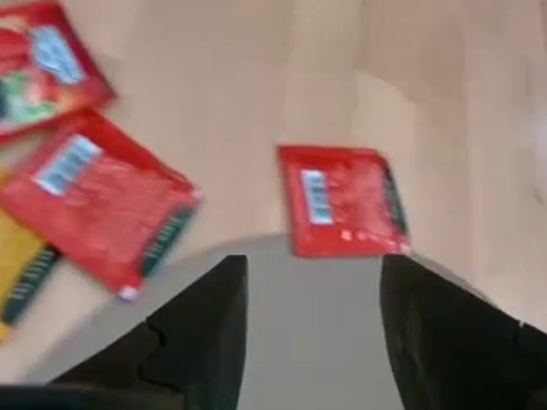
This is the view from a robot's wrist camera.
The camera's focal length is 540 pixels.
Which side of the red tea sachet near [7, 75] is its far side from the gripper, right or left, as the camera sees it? Left.
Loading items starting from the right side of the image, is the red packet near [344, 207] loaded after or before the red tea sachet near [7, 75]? Before.
